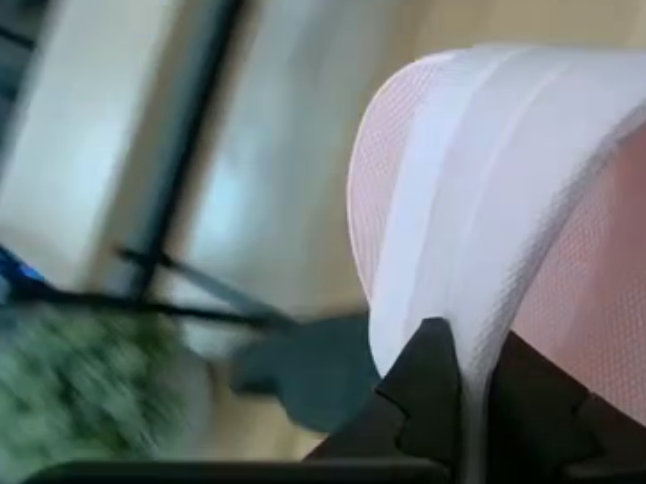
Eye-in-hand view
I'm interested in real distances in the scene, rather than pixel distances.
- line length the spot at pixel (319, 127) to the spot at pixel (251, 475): 41.8 centimetres.
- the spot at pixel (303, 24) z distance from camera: 49.3 centimetres.
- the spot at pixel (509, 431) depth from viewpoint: 6.4 centimetres.
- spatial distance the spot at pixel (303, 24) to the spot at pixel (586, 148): 44.9 centimetres.
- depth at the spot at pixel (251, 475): 3.5 centimetres.
